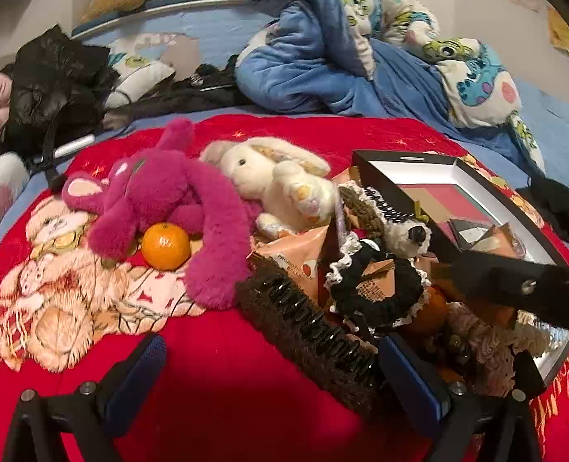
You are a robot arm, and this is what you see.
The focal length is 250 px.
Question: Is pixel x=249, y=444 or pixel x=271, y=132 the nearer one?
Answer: The closer one is pixel x=249, y=444.

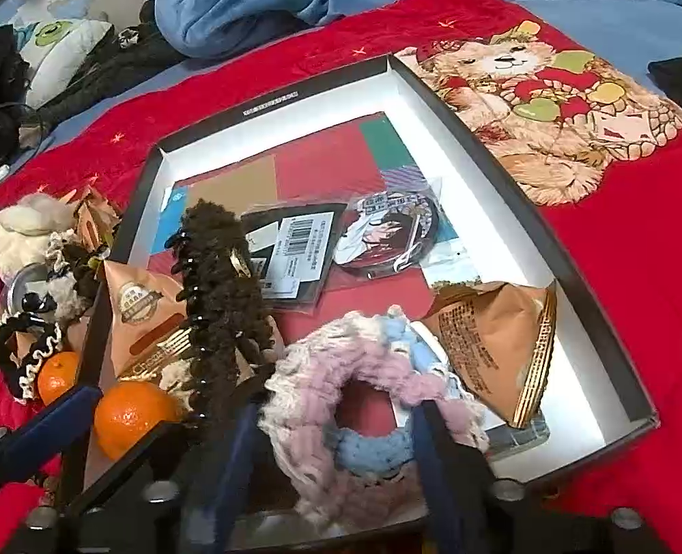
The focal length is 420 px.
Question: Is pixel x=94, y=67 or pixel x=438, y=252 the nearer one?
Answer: The closer one is pixel x=438, y=252.

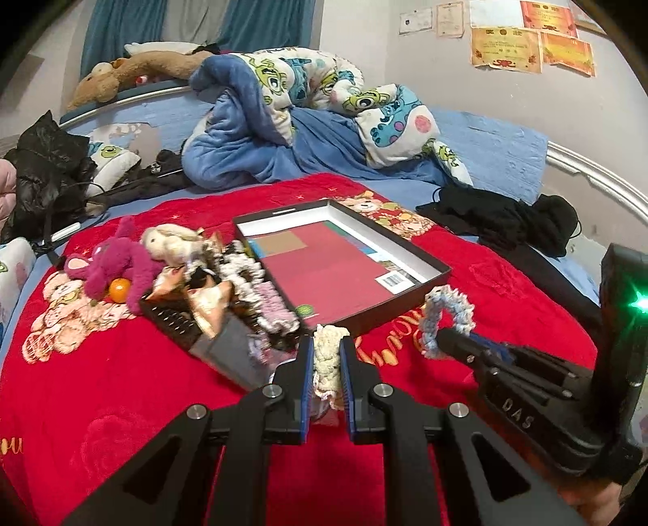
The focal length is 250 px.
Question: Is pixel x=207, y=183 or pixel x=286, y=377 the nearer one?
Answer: The closer one is pixel x=286, y=377.

